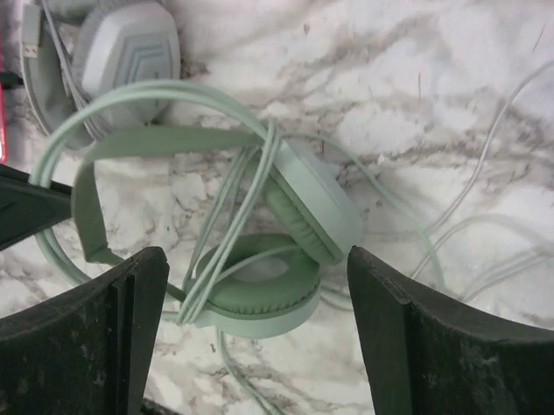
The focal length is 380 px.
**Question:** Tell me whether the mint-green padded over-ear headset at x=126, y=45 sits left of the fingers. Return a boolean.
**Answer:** True

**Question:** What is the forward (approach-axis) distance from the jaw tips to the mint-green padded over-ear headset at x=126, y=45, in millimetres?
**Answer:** 217

